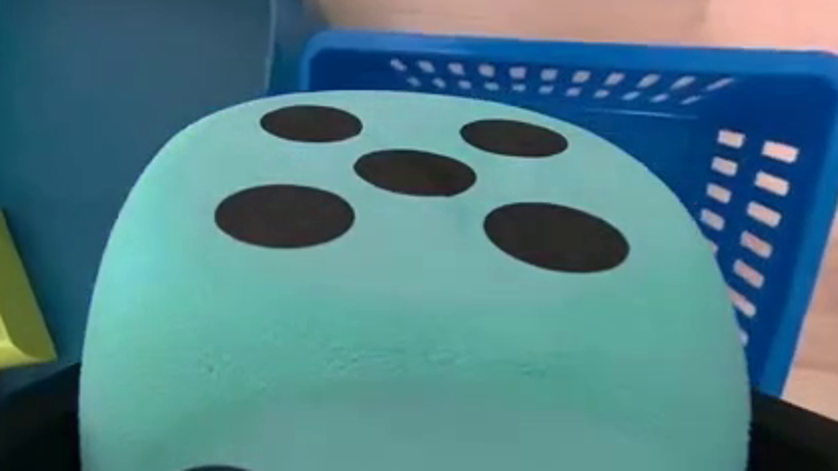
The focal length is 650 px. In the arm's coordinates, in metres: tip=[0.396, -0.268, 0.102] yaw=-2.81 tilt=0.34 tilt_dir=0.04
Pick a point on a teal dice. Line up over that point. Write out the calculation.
Teal dice: pixel (417, 399)
Spot straight below the gripper: (390, 371)
Error right in the image ≈ 0.011 m
Error up in the image ≈ 0.014 m (measured in the arm's xy plane; from this camera angle, the point appears below the landing spot)
Image right, in the arm's axes = (cos(yaw), sin(yaw)) = (cos(-2.81), sin(-2.81)) = (-0.946, -0.326)
Image up, in the arm's axes = (-sin(yaw), cos(yaw)) = (0.326, -0.946)
Move = error right * image right + error up * image up = 0.011 * (-0.946, -0.326) + 0.014 * (0.326, -0.946) = (-0.006, -0.017) m
New position = tip + move = (0.396, -0.268) + (-0.006, -0.017) = (0.390, -0.285) m
Distance to move = sqrt((-0.006)^2 + (-0.017)^2) = 0.018 m
Lined up before moving (within 0.02 m)? 0.018 < 0.02, so yes
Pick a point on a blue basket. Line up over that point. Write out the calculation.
Blue basket: pixel (738, 119)
Spot straight below the gripper: (390, 371)
Error right in the image ≈ 0.064 m
Error up in the image ≈ 0.039 m
Image right, in the arm's axes = (cos(yaw), sin(yaw)) = (cos(-2.81), sin(-2.81)) = (-0.946, -0.326)
Image up, in the arm's axes = (-sin(yaw), cos(yaw)) = (0.326, -0.946)
Move = error right * image right + error up * image up = 0.064 * (-0.946, -0.326) + 0.039 * (0.326, -0.946) = (-0.048, -0.058) m
New position = tip + move = (0.396, -0.268) + (-0.048, -0.058) = (0.348, -0.326) m
Distance to move = sqrt((-0.048)^2 + (-0.058)^2) = 0.075 m
Lined up before moving (within 0.02 m)? 0.075 >= 0.02, so no
